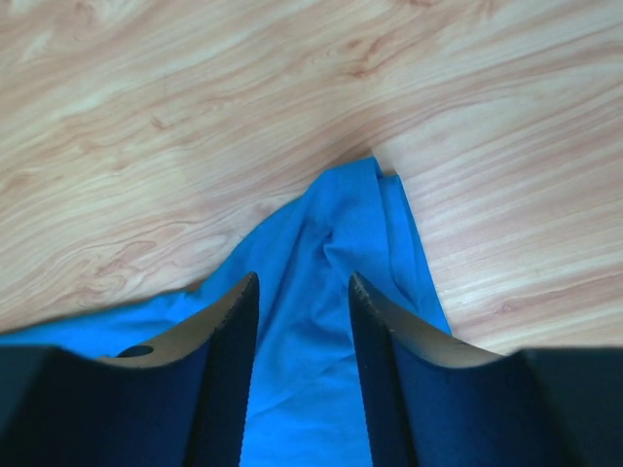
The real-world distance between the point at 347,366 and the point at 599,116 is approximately 20.3 centimetres.
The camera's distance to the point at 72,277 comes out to 26.7 centimetres.
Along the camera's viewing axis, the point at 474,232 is 21.7 centimetres out.
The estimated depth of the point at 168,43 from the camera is 21.6 centimetres.
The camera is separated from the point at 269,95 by 21.5 centimetres.
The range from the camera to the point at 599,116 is 19.3 centimetres.
